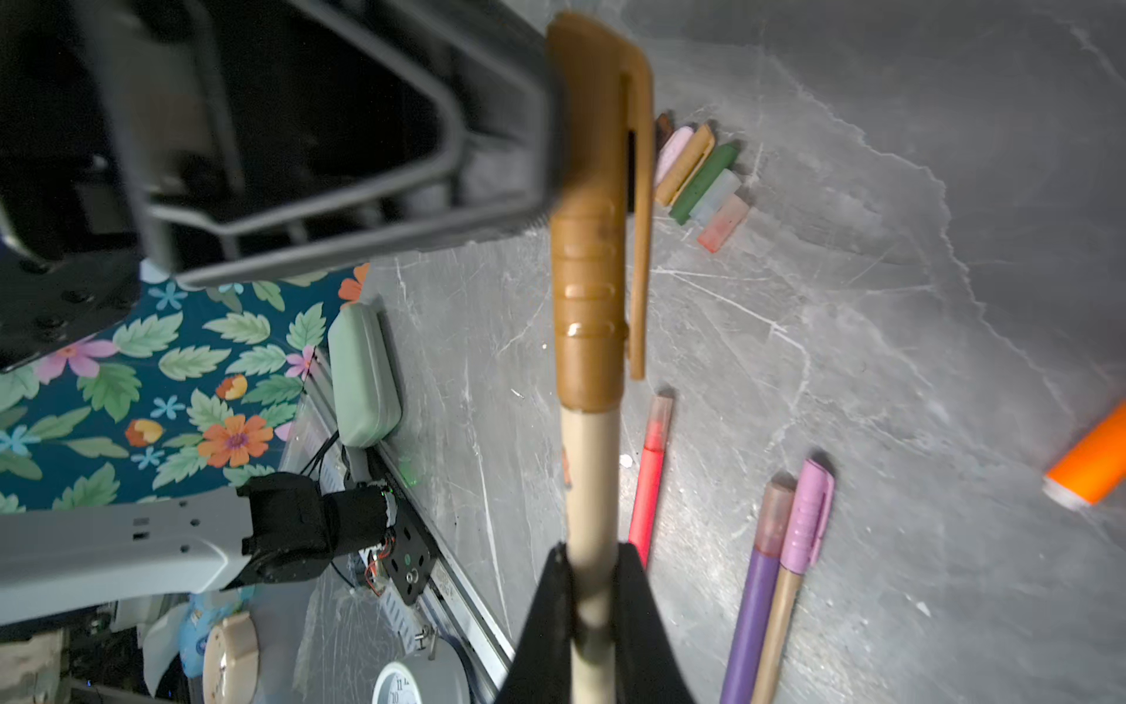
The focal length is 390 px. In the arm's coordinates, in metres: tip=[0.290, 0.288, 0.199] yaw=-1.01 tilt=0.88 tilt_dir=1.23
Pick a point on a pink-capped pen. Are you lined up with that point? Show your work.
Pink-capped pen: pixel (807, 524)
Where the gripper would land, going straight down: (767, 475)
Offset right in the picture ≈ 0.021 m
Offset up in the picture ≈ -0.021 m
Picture right, in the arm's axes = (cos(yaw), sin(yaw)) = (cos(-1.01), sin(-1.01)) = (0.532, -0.847)
Picture up, in the arm's axes = (-sin(yaw), cos(yaw)) = (0.847, 0.532)
Move = offset right × picture right + offset up × picture up = 0.021 × (0.532, -0.847) + (-0.021) × (0.847, 0.532) = (-0.007, -0.029) m
Goal = tip + move = (0.290, 0.288) + (-0.007, -0.029) = (0.283, 0.259) m
Length of the move = √((-0.007)² + (-0.029)²) = 0.030 m
Lined up (within 0.02 m)? 0.030 ≥ 0.02, so no
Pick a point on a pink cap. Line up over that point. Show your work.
Pink cap: pixel (815, 482)
Where the gripper would land, going straight down: (767, 475)
Offset right in the picture ≈ 0.027 m
Offset up in the picture ≈ 0.000 m
Picture right, in the arm's axes = (cos(yaw), sin(yaw)) = (cos(-1.01), sin(-1.01)) = (0.532, -0.847)
Picture up, in the arm's axes = (-sin(yaw), cos(yaw)) = (0.847, 0.532)
Move = offset right × picture right + offset up × picture up = 0.027 × (0.532, -0.847) + 0.000 × (0.847, 0.532) = (0.014, -0.023) m
Goal = tip + move = (0.290, 0.288) + (0.014, -0.023) = (0.304, 0.265) m
Length of the move = √(0.014² + (-0.023)²) = 0.027 m
Lined up before the move (within 0.02 m)? 0.027 ≥ 0.02, so no
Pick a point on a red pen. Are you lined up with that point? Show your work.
Red pen: pixel (662, 404)
Where the gripper would land, going straight down: (767, 475)
Offset right in the picture ≈ -0.061 m
Offset up in the picture ≈ 0.042 m
Picture right, in the arm's axes = (cos(yaw), sin(yaw)) = (cos(-1.01), sin(-1.01)) = (0.532, -0.847)
Picture up, in the arm's axes = (-sin(yaw), cos(yaw)) = (0.847, 0.532)
Move = offset right × picture right + offset up × picture up = -0.061 × (0.532, -0.847) + 0.042 × (0.847, 0.532) = (0.003, 0.074) m
Goal = tip + move = (0.290, 0.288) + (0.003, 0.074) = (0.293, 0.362) m
Length of the move = √(0.003² + 0.074²) = 0.074 m
Lined up (within 0.02 m)? 0.074 ≥ 0.02, so no
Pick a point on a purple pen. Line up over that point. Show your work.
Purple pen: pixel (780, 494)
Where the gripper would land, going straight down: (767, 475)
Offset right in the picture ≈ 0.009 m
Offset up in the picture ≈ -0.008 m
Picture right, in the arm's axes = (cos(yaw), sin(yaw)) = (cos(-1.01), sin(-1.01)) = (0.532, -0.847)
Picture up, in the arm's axes = (-sin(yaw), cos(yaw)) = (0.847, 0.532)
Move = offset right × picture right + offset up × picture up = 0.009 × (0.532, -0.847) + (-0.008) × (0.847, 0.532) = (-0.002, -0.012) m
Goal = tip + move = (0.290, 0.288) + (-0.002, -0.012) = (0.288, 0.276) m
Length of the move = √((-0.002)² + (-0.012)²) = 0.012 m
Lined up before the move (within 0.02 m)? 0.012 < 0.02, so yes
